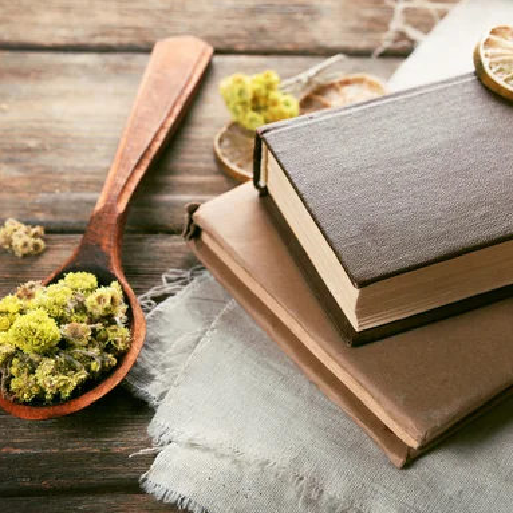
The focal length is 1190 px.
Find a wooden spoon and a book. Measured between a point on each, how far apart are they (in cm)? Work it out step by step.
Wooden spoon: at (117, 194), depth ≈ 49.4 cm
Book: at (456, 198), depth ≈ 43.5 cm
Difference across the image ≈ 13.4 cm
Depth difference = 49.4 − 43.5 = 5.9 cm
Straight-line distance = √(difference across the image² + depth difference²) = √(13.4² + 5.9²) = 14.6 cm
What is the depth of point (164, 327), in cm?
47.5
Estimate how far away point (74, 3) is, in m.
0.606
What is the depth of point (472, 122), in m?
0.460
